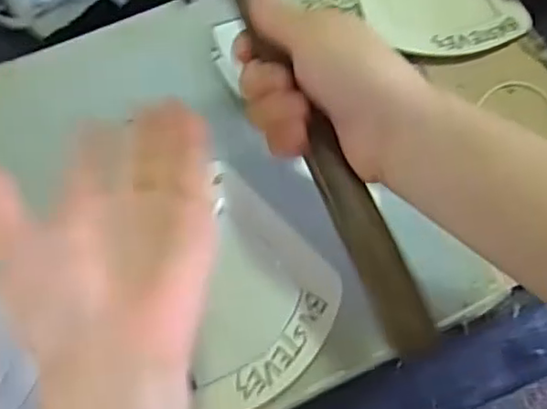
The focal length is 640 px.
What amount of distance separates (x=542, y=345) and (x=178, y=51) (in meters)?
0.317

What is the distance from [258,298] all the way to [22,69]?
0.233 m

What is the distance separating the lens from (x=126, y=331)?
0.231 m

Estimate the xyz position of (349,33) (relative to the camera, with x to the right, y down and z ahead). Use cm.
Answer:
(3.5, -7.8, 29.1)

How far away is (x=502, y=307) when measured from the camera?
0.390 meters

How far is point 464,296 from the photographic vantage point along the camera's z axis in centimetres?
35.7

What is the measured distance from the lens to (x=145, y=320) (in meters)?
0.234

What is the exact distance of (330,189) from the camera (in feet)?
1.005

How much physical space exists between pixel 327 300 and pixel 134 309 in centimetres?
14.6

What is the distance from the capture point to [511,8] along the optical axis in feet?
1.563

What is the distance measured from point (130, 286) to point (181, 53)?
266mm

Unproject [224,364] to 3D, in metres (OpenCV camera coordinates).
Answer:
(-0.026, 0.086, 0.339)

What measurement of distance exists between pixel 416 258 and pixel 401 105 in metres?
0.113

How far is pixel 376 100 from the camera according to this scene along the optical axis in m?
0.288

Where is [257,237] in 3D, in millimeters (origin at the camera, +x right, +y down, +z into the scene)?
(-10, 19, 370)

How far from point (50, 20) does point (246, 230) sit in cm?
25.6

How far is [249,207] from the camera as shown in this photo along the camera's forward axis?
379 mm

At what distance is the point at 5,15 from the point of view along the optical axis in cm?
49.0
